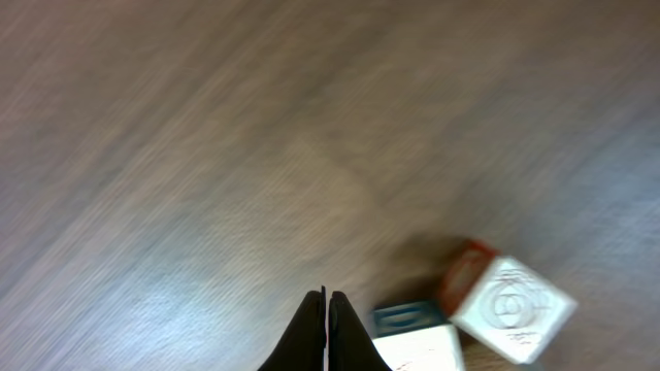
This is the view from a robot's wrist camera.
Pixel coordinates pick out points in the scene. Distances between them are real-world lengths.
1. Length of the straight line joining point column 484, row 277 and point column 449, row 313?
2.2cm
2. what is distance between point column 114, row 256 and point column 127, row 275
1.2cm
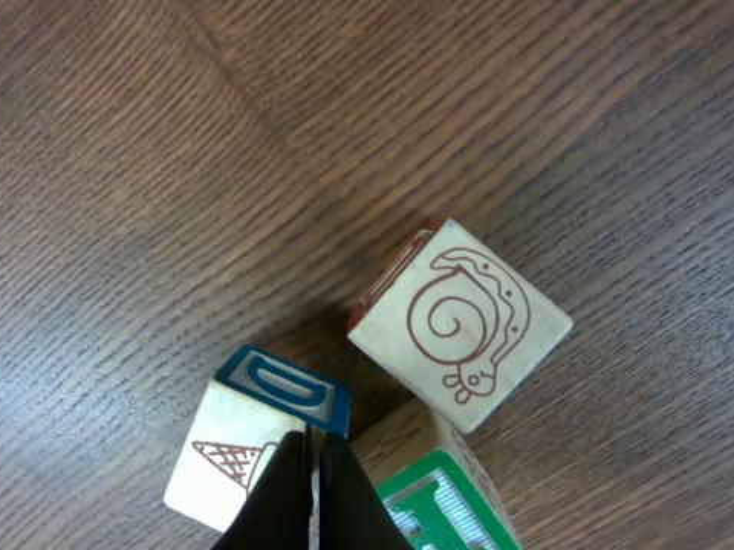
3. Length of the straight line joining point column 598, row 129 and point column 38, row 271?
14.4cm
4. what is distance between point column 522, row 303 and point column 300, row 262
5.4cm
